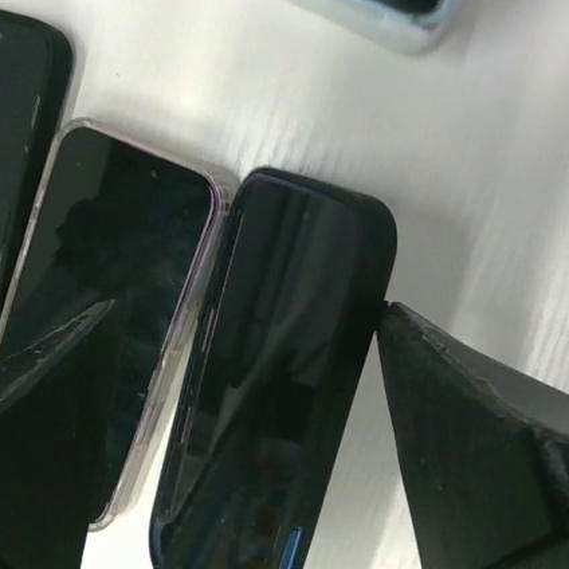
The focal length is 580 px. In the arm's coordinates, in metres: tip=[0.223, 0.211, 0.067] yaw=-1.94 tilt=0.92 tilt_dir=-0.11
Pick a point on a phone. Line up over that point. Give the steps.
Phone: at (281, 354)
Spot straight below the gripper: (260, 309)
Offset right in the image ≈ 0.006 m
Offset up in the image ≈ -0.013 m
Image right, in the arm's axes = (cos(yaw), sin(yaw)) = (cos(-1.94), sin(-1.94)) = (-0.361, -0.933)
Image up, in the arm's axes = (-sin(yaw), cos(yaw)) = (0.933, -0.361)
Move = offset right * image right + offset up * image up = 0.006 * (-0.361, -0.933) + (-0.013) * (0.933, -0.361) = (-0.014, -0.001) m
Goal = tip + move = (0.223, 0.211) + (-0.014, -0.001) = (0.209, 0.210) m
Length of the move = sqrt((-0.014)^2 + (-0.001)^2) = 0.014 m
Lined up already (within 0.02 m)? 0.014 < 0.02, so yes
